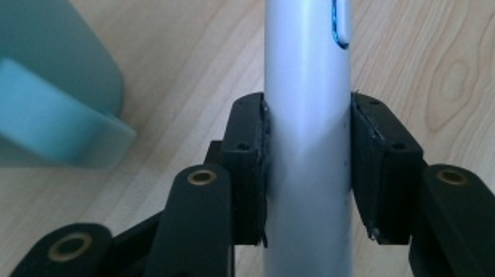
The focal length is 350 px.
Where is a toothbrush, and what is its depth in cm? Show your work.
Pixel: (308, 18)
Edges: (266, 102), (350, 102)
Size in the image = 350 - 266 = 84 px
True size ~ 2.2 cm
Depth = focal length * true size / size in the image = 350 * 2.2 / 84 = 9.2 cm
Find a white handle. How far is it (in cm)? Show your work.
Pixel: (77, 136)
Edges: (31, 151), (63, 93)
Size in the image = sqrt((63 - 31)**2 + (151 - 93)**2) = 66 px
True size ~ 1.6 cm
Depth = focal length * true size / size in the image = 350 * 1.6 / 66 = 8.5 cm
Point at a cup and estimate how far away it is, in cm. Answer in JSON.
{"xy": [28, 82], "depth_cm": 9.0}
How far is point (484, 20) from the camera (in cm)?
19.5
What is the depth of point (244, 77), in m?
0.19
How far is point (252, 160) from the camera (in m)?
0.07
